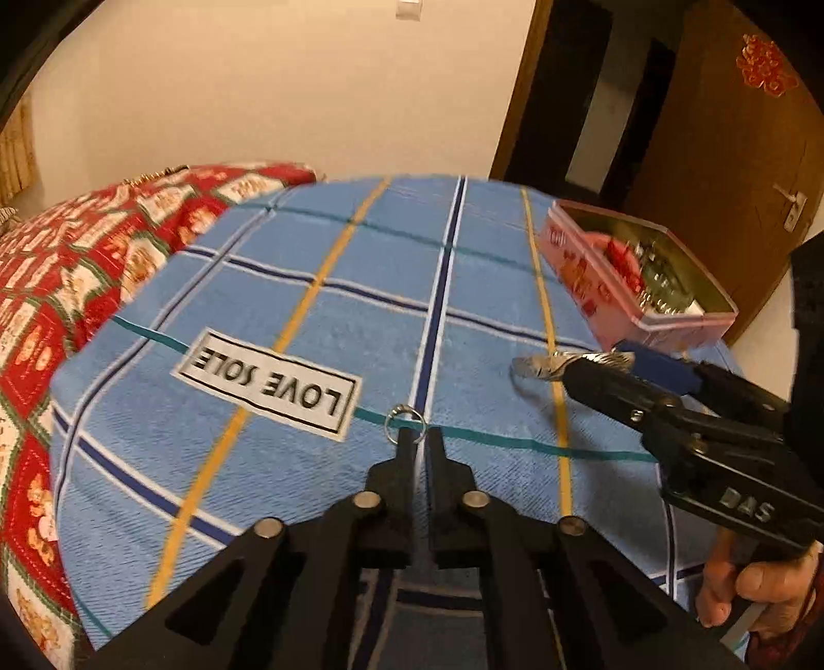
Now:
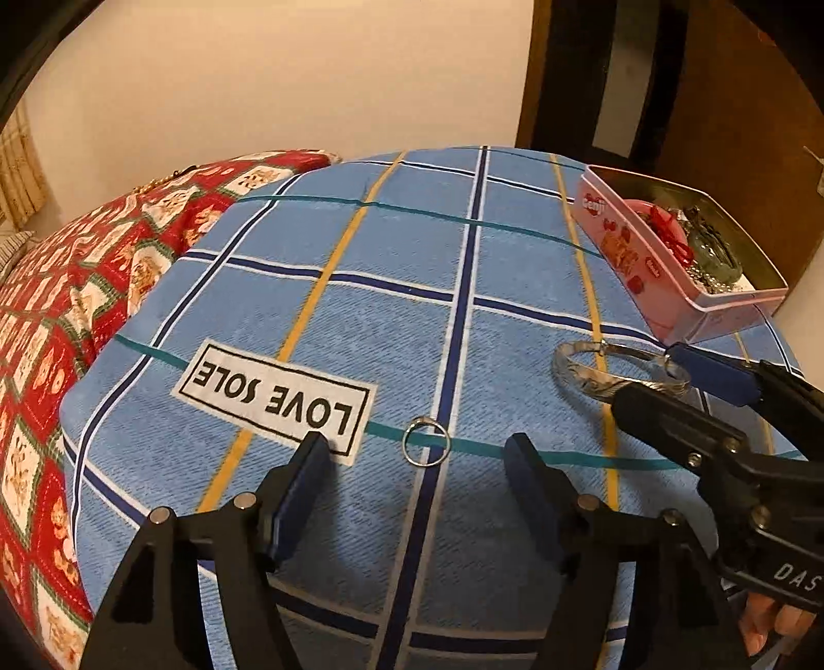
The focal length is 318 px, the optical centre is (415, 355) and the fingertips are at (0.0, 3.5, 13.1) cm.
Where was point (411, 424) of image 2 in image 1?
[392, 411]
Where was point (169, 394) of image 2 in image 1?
[169, 373]
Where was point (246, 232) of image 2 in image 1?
[243, 235]
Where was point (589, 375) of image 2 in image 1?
[544, 364]
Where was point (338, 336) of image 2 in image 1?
[328, 335]
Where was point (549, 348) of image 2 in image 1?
[510, 356]
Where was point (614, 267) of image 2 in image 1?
[571, 292]
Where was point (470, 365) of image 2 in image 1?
[443, 366]
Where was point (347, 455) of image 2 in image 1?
[337, 432]
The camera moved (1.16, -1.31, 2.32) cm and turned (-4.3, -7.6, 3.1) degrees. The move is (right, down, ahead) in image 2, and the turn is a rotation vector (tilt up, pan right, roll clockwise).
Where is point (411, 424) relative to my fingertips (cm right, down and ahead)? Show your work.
In image 1: (392, 411)
Lens distortion: small
Corrected for the turn = (392, 411) rotated by (4.3, 7.6, -3.1) degrees = (437, 387)
Disparity in y = 387 - 424 = -37 px
Pixels from centre = 387 - 355 = 32 px
Depth = (focal length * move down - pixels from centre * move ahead) / disparity = (318 * (-1.31) - 32 * 2.32) / (-37) = (-416.58 - 74.24) / (-37) = -490.82 / (-37) = 13.3 cm
Right of the camera = (x - centre x) * depth / focal length = (411 - 415) * 13.3 / 318 = -0.2 cm
Down from the camera = (y - centre y) * depth / focal length = (424 - 355) * 13.3 / 318 = 2.9 cm
Offset = (right, down, depth) - fingertips = (-0.2, 2.9, 13.3) - (0.0, 3.5, 13.1) = (-0.2, -0.6, 0.2) cm
Between the fingers? yes
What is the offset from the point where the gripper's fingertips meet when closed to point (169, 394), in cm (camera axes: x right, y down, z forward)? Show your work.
In image 1: (169, 373)
Lens distortion: noticeable, but triangulation still works here
Corrected for the turn = (169, 373) rotated by (4.3, 7.6, -3.1) degrees = (232, 360)
Disparity in x = 232 - 169 = 63 px
Pixels from centre = 232 - 415 = -183 px
Depth = (focal length * move right - pixels from centre * move ahead) / disparity = (318 * 1.16 - (-183) * 2.32) / 63 = (368.88 - (-424.56)) / 63 = 793.44 / 63 = 12.6 cm
Right of the camera: about -12.6 cm
Down from the camera: about 2.0 cm
Offset = (right, down, depth) - fingertips = (-12.6, 2.0, 12.6) - (0.0, 3.5, 13.1) = (-12.6, -1.5, -0.5) cm
Between the fingers? no
